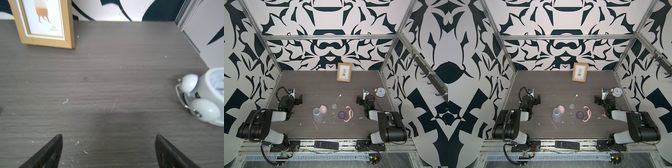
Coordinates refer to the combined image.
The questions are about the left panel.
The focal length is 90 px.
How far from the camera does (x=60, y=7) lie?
8.25 inches

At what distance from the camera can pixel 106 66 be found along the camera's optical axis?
0.225 meters

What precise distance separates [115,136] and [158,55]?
0.220 m

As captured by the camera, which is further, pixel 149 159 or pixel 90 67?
pixel 90 67

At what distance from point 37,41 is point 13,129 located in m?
0.204

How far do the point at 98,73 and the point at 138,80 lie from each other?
90 millimetres

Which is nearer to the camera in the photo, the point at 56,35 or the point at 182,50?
the point at 56,35

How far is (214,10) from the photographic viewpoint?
304mm

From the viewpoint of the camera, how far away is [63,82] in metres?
0.196

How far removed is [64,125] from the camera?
15.0cm

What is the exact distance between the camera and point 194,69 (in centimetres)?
23.1

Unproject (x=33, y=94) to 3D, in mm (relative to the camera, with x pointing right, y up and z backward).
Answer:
(-151, -19, -178)

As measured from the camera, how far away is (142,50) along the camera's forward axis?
266 mm

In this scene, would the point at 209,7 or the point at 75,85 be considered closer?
the point at 75,85

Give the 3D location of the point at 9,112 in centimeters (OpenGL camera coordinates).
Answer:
(-17.8, -4.6, -15.9)

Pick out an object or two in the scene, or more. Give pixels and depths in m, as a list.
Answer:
- white alarm clock (216,96): 0.142 m

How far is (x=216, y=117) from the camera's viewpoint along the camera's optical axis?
14.5 centimetres

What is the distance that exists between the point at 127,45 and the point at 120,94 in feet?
0.508
